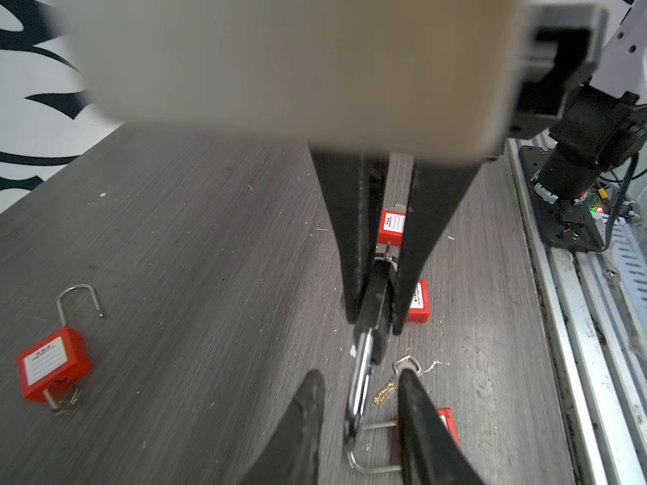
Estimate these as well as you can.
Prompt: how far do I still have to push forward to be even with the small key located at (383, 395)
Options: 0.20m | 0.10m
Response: 0.10m

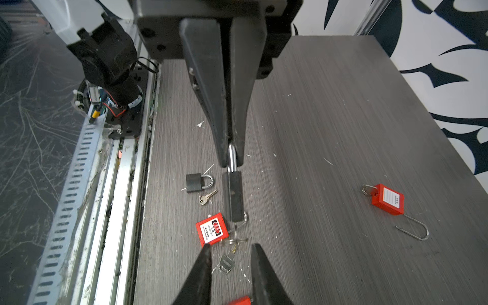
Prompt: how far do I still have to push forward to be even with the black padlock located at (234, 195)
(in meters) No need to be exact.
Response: 0.02m

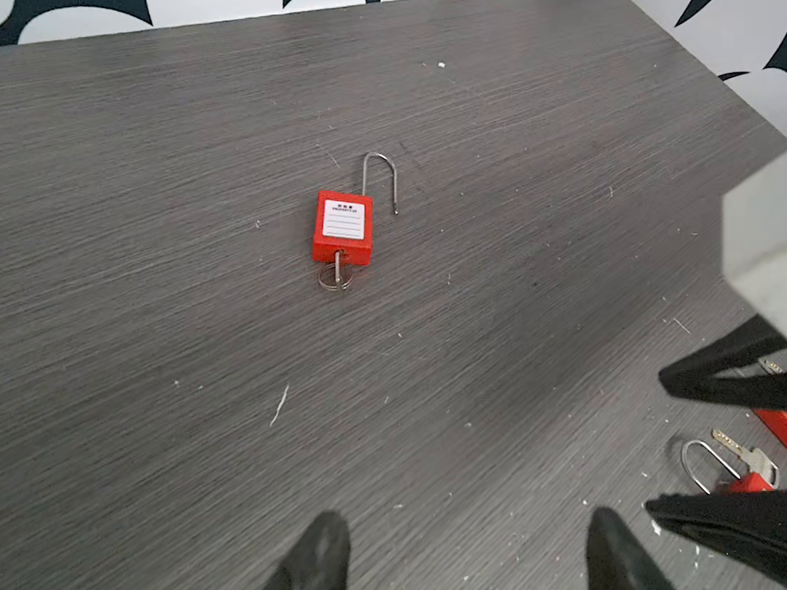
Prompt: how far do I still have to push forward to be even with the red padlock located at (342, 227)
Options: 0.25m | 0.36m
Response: 0.25m

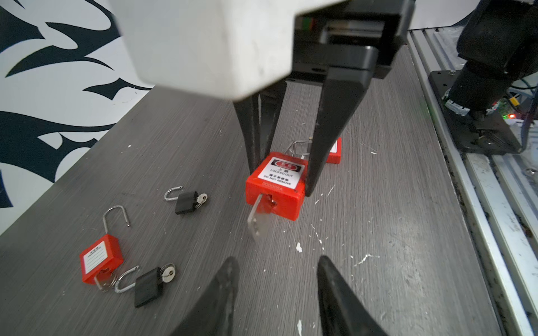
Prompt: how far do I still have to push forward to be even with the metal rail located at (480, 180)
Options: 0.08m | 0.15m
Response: 0.15m

